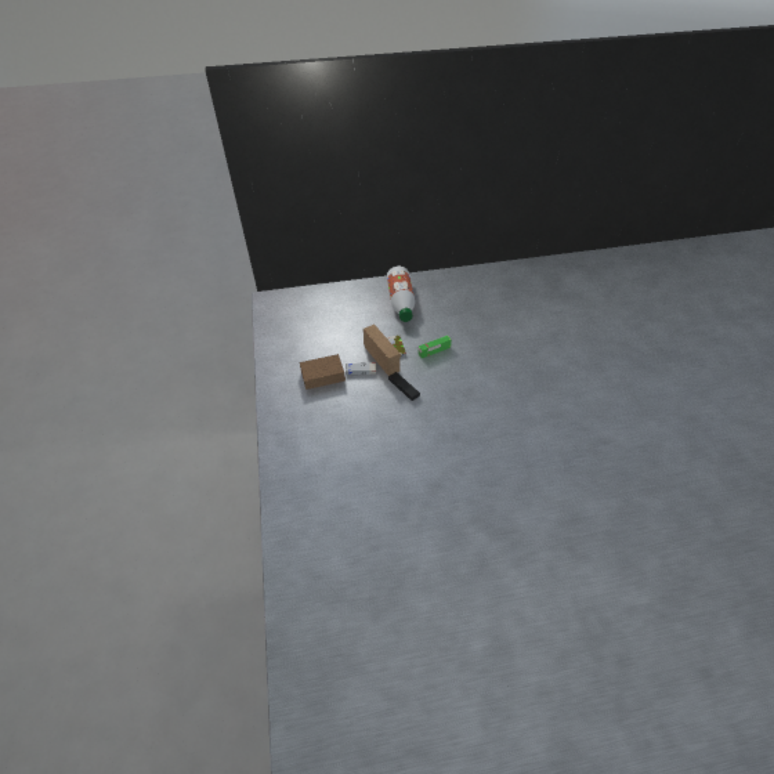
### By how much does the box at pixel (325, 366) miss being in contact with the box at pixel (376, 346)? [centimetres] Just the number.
7

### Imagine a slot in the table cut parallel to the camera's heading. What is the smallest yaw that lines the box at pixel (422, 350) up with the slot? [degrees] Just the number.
64

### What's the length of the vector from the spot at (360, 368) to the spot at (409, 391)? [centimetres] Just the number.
12

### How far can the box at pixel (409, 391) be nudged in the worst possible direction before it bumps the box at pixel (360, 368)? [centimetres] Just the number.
3

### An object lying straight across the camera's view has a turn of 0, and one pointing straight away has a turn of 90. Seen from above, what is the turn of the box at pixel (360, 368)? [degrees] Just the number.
2

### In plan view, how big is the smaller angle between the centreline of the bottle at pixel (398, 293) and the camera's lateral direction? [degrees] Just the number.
84

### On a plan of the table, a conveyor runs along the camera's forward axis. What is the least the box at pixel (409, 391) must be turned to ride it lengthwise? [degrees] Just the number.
38

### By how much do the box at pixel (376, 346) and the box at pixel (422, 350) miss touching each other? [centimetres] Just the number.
6

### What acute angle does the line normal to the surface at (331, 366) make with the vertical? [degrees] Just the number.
1

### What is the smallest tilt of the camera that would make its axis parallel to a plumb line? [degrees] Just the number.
41

